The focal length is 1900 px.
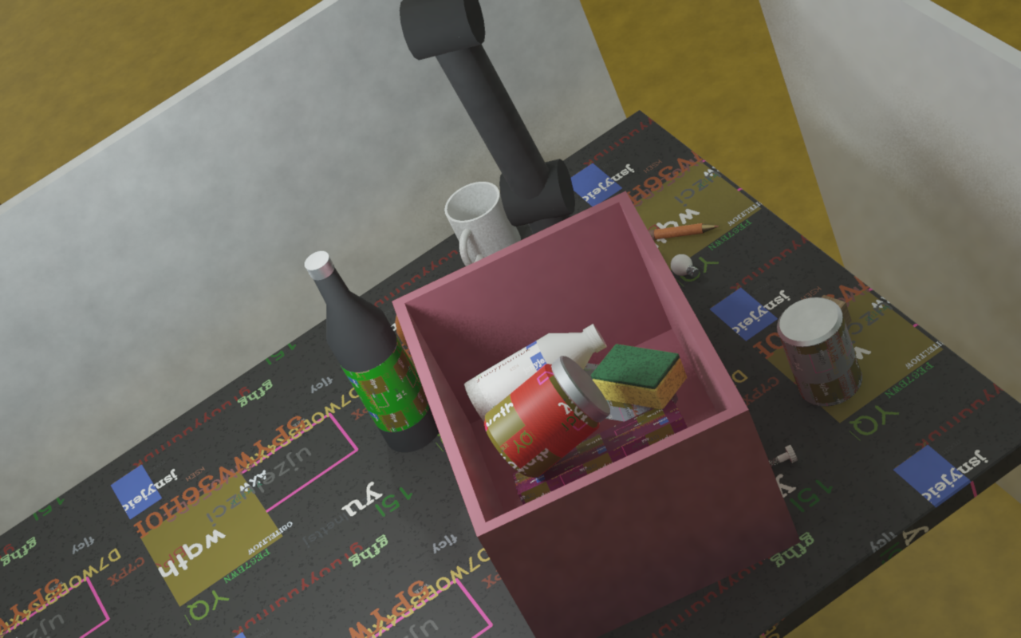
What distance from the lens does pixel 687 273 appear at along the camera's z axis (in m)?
2.383

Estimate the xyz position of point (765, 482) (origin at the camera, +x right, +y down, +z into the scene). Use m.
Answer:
(0.264, 0.169, 1.971)

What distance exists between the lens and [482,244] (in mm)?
2512

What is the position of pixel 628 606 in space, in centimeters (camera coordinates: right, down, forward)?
(12.6, 30.7, 203.2)

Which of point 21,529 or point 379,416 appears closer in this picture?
point 379,416

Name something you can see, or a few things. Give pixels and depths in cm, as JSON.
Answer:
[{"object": "can", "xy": [820, 352], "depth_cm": 209.8}, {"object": "marker", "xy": [680, 230], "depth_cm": 244.3}]

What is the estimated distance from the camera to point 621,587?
2.011m

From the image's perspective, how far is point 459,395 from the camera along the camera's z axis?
2309 mm

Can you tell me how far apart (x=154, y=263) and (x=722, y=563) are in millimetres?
923

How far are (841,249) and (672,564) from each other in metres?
1.120

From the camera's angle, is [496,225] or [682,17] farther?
[682,17]

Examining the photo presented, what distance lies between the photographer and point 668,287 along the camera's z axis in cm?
206.5

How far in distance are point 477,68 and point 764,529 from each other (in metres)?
0.616

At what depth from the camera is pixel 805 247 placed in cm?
235.8

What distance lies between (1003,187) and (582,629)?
2.609ft

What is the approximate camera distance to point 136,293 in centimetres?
254.0

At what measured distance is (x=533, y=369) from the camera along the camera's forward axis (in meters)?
2.109

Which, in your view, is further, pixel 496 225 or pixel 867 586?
pixel 867 586
